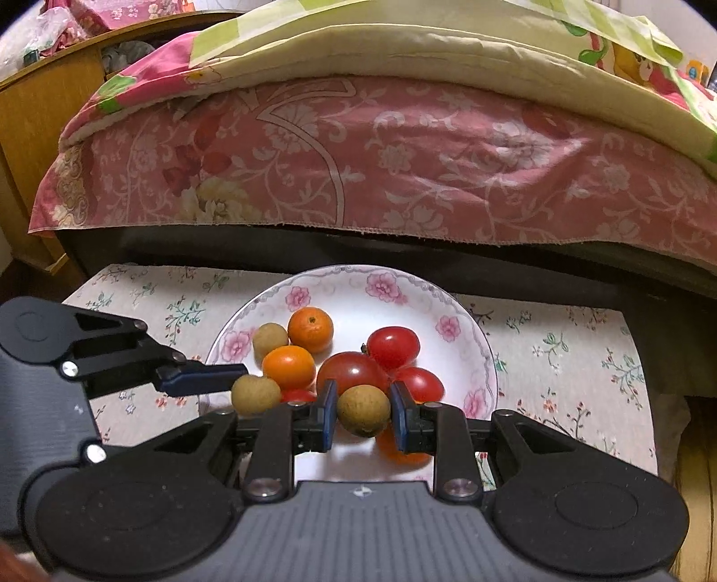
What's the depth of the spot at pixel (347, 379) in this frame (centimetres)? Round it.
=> ~17 centimetres
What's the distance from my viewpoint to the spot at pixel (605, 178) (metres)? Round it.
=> ~0.17 metres
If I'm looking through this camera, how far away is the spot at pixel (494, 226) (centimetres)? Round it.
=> ~20 centimetres
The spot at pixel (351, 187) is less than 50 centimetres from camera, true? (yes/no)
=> yes
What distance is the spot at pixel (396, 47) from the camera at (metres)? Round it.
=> ~0.17 metres
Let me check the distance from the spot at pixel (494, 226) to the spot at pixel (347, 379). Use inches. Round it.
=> ~5 inches
